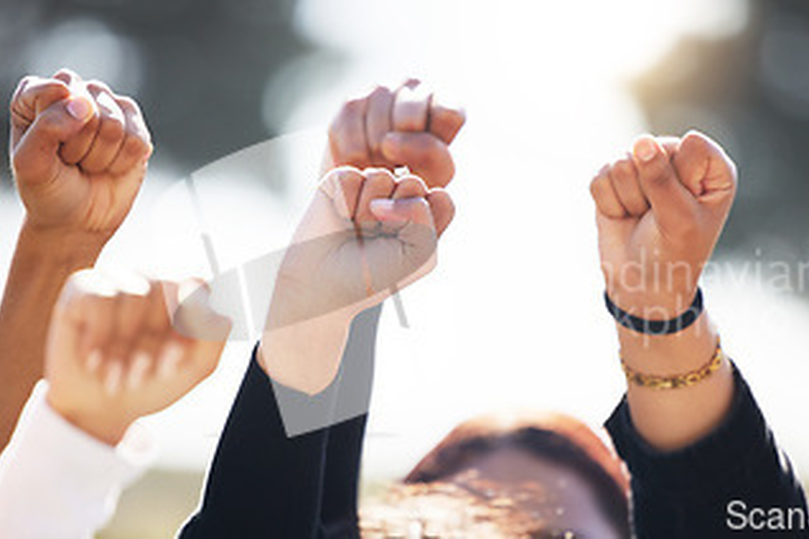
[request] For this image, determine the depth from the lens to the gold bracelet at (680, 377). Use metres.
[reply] 1.38 m
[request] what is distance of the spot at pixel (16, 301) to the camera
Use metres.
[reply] 1.53 m
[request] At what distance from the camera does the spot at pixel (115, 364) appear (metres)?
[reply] 1.22 m
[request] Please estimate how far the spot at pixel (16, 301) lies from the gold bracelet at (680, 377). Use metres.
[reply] 0.47 m
